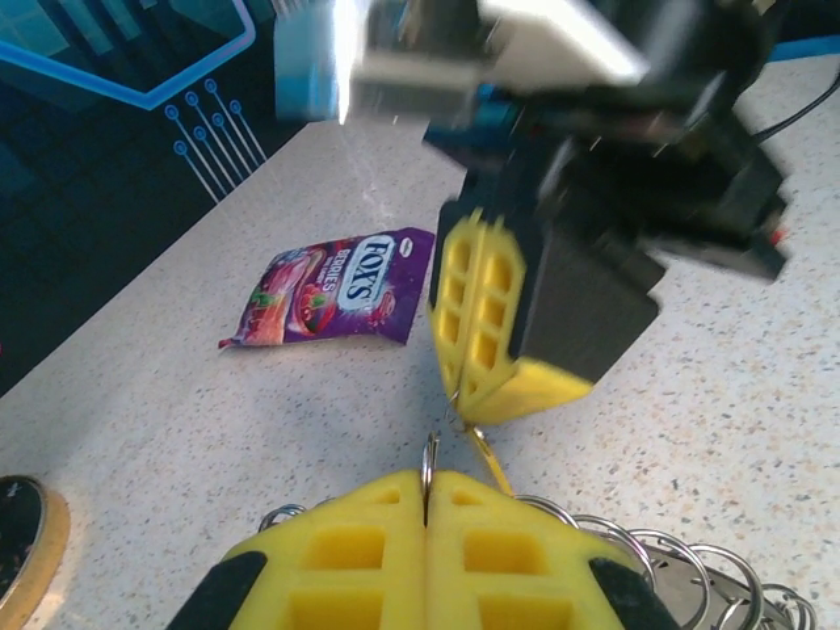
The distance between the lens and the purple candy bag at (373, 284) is 15.8 in.
